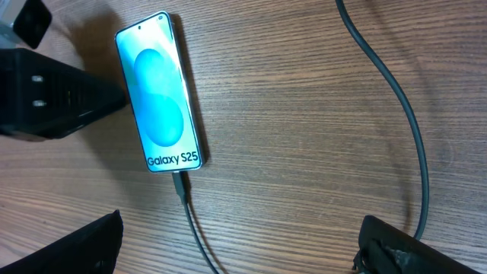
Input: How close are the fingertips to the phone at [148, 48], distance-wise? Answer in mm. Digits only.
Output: 199
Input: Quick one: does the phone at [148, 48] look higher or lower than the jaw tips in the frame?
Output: higher
